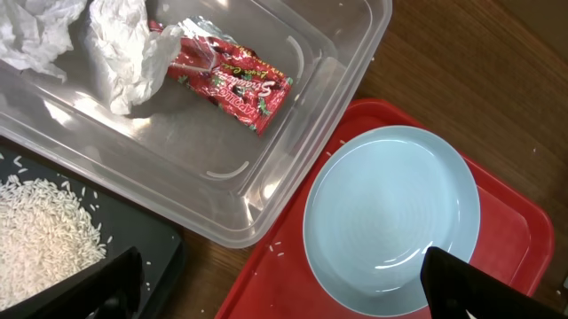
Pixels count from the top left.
Question: If you cropped rows off the bottom of the photo one at a time, which of the red wrapper or the rice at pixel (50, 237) would disappear first?
Answer: the rice

Question: Would the light blue plate at pixel (393, 204) survive a crop that discards the left half of the image?
Answer: yes

Question: With scissors working down from the picture's top, which of the rice or the red wrapper do they reach first?
Answer: the red wrapper

Question: A tool is carried from the red wrapper straight over to the rice. Does it head right or left in the picture?
Answer: left

Question: Poking the rice so it moves toward the image's vertical centre line: left or right side?
Answer: left

Question: If the image gets a direction arrow showing which way the red wrapper must move to reach the gripper, does it point left or right?
Answer: right

